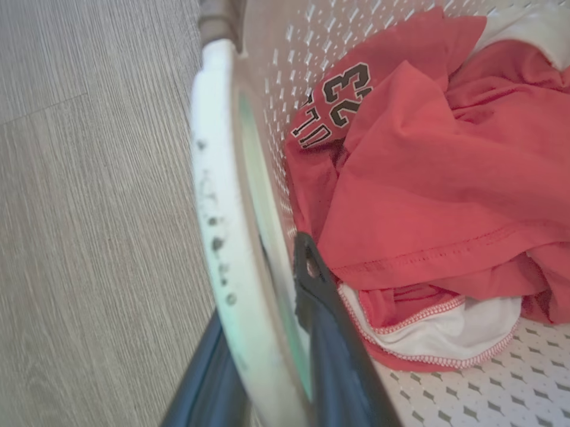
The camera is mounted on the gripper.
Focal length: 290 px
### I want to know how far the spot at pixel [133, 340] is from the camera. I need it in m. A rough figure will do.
0.24 m.

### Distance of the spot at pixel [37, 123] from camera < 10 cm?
No.

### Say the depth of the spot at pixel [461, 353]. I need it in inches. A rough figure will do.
6 in.

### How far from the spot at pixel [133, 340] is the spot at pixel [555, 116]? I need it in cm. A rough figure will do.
33 cm.

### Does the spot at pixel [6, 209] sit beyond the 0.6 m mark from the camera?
No.

